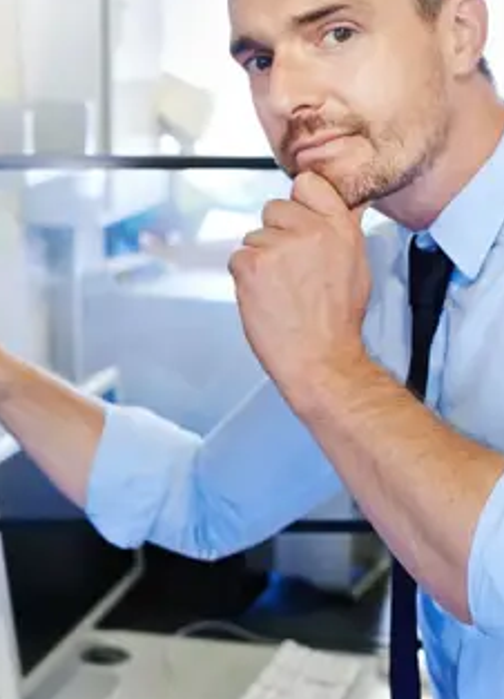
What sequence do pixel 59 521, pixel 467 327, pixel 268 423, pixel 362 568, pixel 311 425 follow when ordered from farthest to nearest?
pixel 362 568 → pixel 59 521 → pixel 268 423 → pixel 467 327 → pixel 311 425

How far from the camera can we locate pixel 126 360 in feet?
6.43

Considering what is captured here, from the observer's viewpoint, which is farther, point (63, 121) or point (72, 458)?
point (63, 121)

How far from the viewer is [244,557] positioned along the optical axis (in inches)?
83.1

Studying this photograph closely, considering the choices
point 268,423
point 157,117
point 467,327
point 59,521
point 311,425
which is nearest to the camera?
point 311,425

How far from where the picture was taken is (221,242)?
1844 mm

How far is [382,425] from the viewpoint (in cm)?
86

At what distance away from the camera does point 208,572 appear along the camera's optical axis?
2125 mm

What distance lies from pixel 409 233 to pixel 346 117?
19 centimetres

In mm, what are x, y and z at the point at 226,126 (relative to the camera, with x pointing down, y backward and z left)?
(-409, -2686, 48)

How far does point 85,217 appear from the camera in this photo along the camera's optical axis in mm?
2088

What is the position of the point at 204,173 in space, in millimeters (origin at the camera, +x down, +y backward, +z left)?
(-206, -1714, 57)

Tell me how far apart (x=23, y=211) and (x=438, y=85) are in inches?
40.9

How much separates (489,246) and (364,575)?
3.72 feet

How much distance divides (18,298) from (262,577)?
54 cm

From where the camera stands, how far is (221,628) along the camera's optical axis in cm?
216

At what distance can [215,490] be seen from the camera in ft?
4.27

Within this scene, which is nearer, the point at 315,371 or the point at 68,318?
the point at 315,371

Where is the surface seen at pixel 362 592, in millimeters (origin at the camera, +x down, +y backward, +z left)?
(361, -2134, -164)

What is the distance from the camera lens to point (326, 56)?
3.36 feet

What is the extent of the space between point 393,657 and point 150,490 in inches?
10.7

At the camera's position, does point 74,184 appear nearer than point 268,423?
No

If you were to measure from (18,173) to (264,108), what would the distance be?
695 millimetres
